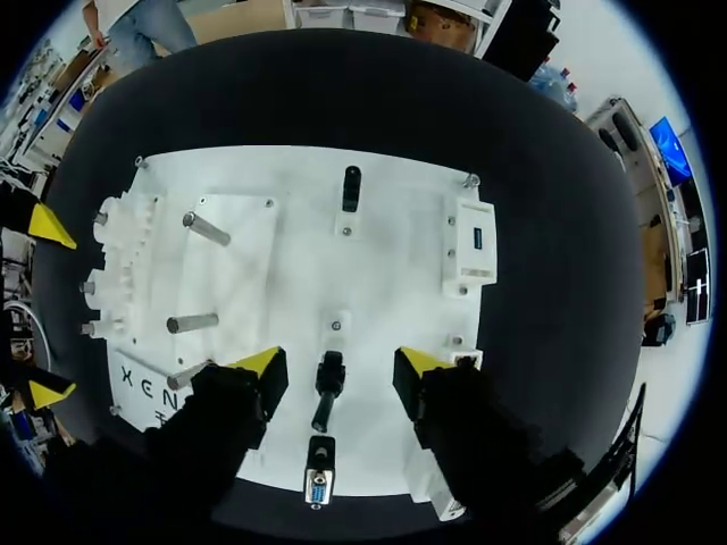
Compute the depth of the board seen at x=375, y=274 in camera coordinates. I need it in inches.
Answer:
5.3 inches.
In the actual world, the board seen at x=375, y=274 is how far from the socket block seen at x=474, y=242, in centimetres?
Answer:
5.8 centimetres.
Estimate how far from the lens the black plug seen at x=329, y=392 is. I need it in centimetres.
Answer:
9.6 centimetres.
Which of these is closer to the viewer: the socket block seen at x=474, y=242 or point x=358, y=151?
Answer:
The socket block seen at x=474, y=242.
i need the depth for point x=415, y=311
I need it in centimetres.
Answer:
13.2 centimetres.
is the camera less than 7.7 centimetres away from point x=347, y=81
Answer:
No.
